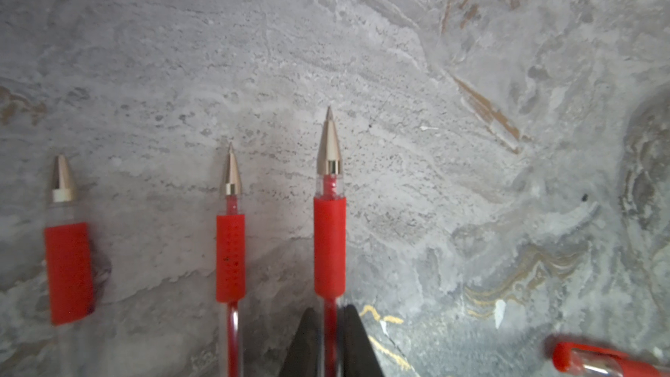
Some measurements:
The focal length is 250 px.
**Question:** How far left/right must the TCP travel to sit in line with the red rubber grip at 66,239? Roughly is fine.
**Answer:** Should be 9 cm left.

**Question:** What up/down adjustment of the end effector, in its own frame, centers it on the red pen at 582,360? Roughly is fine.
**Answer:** It's 5 cm down in the gripper's frame.

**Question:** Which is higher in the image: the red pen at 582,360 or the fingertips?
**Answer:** In the image, the fingertips appear higher than the red pen at 582,360.

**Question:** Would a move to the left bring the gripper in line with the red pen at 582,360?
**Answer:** no

